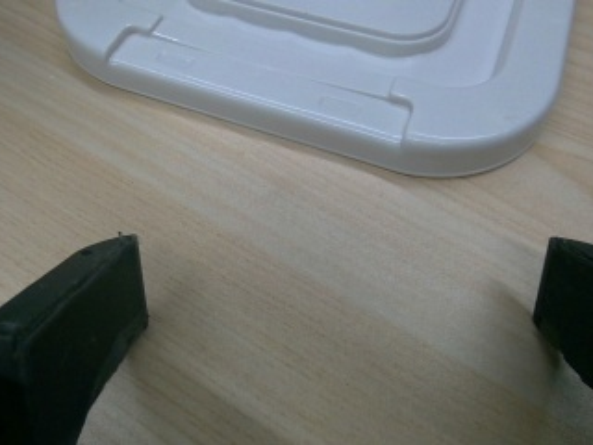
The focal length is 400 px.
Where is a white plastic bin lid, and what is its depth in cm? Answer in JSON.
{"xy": [408, 84], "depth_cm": 11.4}
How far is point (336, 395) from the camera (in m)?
0.089
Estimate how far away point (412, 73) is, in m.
0.126
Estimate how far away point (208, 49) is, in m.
0.126
